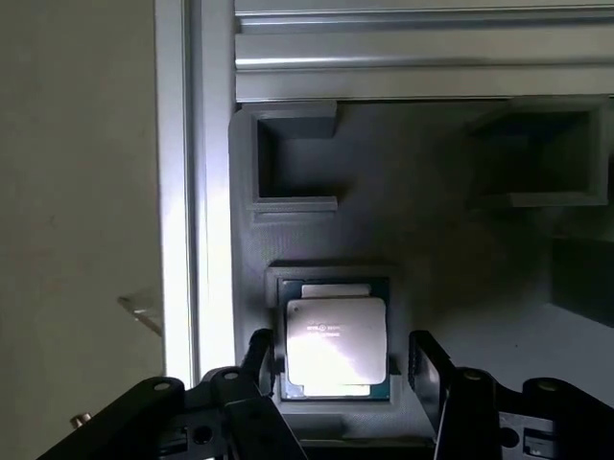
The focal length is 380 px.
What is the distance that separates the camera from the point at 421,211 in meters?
0.168

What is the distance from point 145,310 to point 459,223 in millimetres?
981

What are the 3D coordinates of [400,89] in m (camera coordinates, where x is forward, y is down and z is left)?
(0.171, -0.066, -0.043)

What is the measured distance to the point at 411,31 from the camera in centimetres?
17.0

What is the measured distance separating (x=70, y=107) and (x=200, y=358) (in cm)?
107.6

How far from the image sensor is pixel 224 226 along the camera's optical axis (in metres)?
0.176

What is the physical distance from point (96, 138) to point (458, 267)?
107.3 cm

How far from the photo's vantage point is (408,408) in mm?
172

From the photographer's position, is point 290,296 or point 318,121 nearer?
point 318,121

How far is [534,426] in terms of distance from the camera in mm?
92

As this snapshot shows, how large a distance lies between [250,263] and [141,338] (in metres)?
0.964

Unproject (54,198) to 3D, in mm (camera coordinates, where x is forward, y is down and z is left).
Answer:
(1004, -95, 678)

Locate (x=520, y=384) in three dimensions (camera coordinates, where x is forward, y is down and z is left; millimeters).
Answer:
(170, 68, -97)

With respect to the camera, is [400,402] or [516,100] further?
[400,402]

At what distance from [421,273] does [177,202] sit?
11.7 cm

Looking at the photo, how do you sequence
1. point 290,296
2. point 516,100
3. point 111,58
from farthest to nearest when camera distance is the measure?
point 111,58 → point 290,296 → point 516,100

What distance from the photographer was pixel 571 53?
168mm

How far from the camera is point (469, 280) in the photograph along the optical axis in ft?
0.554

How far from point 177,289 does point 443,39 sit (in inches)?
6.64

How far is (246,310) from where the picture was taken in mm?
173

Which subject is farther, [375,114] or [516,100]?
[375,114]

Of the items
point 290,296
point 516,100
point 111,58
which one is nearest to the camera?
point 516,100

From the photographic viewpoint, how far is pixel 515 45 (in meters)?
0.169
